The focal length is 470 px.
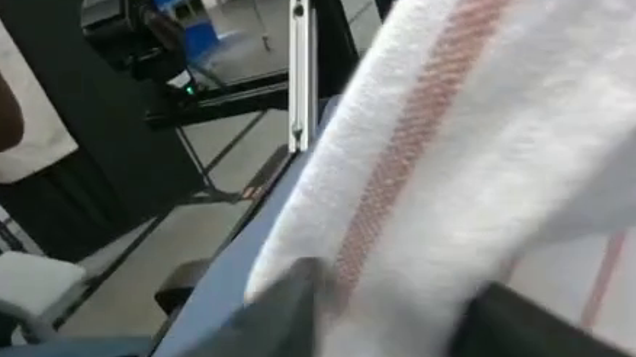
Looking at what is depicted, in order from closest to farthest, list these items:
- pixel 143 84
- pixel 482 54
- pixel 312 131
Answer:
pixel 482 54
pixel 312 131
pixel 143 84

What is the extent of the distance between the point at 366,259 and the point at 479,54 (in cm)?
4.5

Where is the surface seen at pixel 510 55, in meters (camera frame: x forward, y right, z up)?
(0.079, 0.033, 0.021)

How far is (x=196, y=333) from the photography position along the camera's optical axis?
0.819 ft

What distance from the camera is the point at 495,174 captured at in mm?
86

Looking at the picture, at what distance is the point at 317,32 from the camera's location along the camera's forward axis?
45.0 centimetres

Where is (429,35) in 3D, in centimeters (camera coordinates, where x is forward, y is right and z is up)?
(8.1, 1.9, 2.5)

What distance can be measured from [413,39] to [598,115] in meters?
0.035

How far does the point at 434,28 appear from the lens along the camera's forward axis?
8.1 centimetres

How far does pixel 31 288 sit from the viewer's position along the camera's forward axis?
0.642 metres

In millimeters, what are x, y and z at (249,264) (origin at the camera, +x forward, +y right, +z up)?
(284, -41, -52)

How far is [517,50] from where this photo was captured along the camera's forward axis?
0.079 meters

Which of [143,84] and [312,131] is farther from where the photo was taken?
[143,84]

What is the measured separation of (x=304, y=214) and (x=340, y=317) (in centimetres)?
2.5

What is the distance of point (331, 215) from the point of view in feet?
0.319

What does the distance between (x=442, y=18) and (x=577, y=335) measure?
55 mm

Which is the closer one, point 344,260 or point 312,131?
point 344,260

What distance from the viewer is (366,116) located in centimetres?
8.9

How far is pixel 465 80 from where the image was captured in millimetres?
82

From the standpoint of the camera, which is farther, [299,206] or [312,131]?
[312,131]

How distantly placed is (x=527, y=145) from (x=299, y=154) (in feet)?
1.031

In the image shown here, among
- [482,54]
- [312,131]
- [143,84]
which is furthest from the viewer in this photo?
[143,84]
